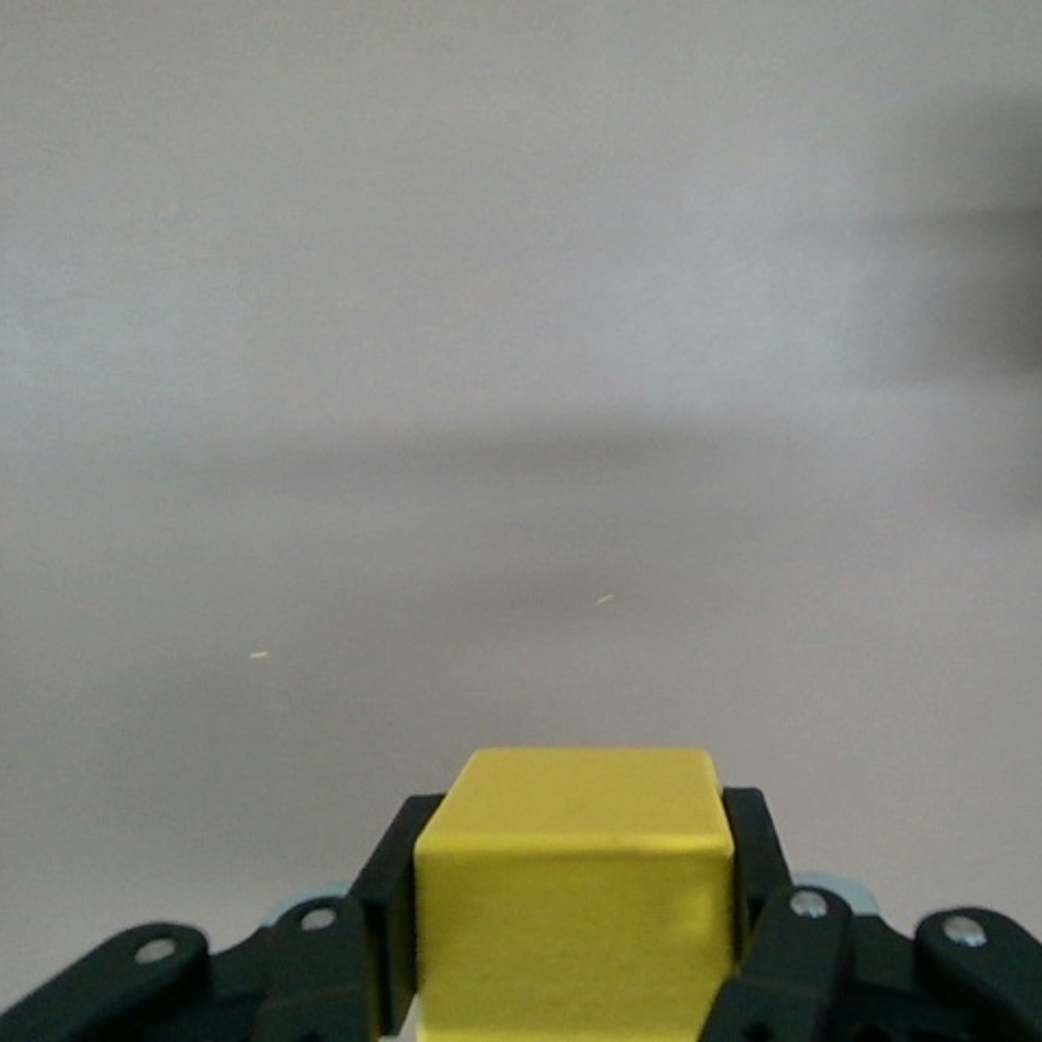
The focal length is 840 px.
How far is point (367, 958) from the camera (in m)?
0.110
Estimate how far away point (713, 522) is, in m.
0.561
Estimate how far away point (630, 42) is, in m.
0.507
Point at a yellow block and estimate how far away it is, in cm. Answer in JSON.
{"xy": [569, 839], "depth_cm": 13.0}
